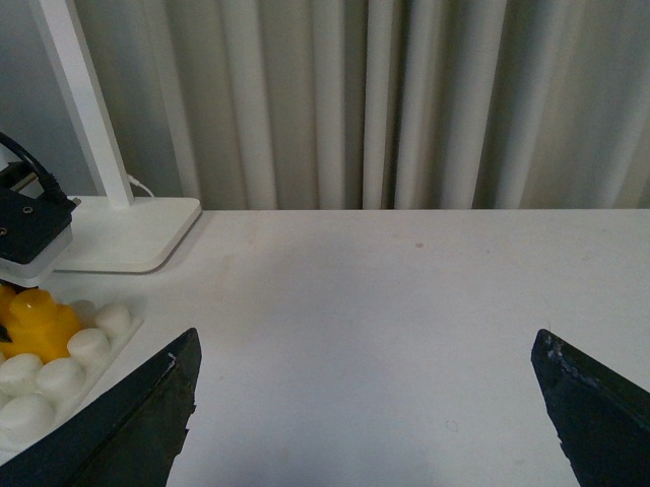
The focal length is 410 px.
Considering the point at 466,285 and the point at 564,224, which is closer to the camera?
the point at 466,285

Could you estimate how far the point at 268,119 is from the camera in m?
0.533

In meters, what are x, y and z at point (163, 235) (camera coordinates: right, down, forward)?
(-0.189, -0.015, 0.468)

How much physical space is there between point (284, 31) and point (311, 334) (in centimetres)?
36.9

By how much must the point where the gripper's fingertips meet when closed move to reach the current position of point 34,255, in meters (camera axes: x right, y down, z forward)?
(-0.180, -0.019, 0.136)

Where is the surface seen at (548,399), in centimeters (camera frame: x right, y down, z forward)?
(5.2, 3.5, 9.3)

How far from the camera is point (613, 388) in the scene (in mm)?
76

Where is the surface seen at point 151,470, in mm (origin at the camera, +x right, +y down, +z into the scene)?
(-34, 43, 77)

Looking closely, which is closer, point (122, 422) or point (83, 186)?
point (122, 422)

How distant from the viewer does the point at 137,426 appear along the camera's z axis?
7.2cm

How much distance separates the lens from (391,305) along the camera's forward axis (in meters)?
0.380

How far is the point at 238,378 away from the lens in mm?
310

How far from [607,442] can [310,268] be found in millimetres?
369

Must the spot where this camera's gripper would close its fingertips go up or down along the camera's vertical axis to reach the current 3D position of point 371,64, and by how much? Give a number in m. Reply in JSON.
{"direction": "up", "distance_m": 0.243}

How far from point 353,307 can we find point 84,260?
291mm

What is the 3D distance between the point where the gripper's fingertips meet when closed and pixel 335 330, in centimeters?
25.9

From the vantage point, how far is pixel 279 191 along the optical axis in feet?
1.988

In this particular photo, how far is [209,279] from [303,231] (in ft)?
0.453

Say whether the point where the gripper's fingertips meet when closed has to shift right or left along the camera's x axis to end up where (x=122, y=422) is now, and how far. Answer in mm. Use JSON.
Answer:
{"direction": "left", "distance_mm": 42}

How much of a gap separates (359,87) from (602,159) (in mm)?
348

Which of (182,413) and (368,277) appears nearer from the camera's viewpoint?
(182,413)

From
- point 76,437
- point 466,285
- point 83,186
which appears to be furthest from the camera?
point 83,186

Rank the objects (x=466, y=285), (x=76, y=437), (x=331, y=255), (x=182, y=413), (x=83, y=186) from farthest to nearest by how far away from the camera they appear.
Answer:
(x=83, y=186) → (x=331, y=255) → (x=466, y=285) → (x=182, y=413) → (x=76, y=437)

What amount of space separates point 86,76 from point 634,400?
538 millimetres

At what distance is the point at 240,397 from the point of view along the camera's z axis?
295 mm

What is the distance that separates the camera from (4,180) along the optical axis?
263mm

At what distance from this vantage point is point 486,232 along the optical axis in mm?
497
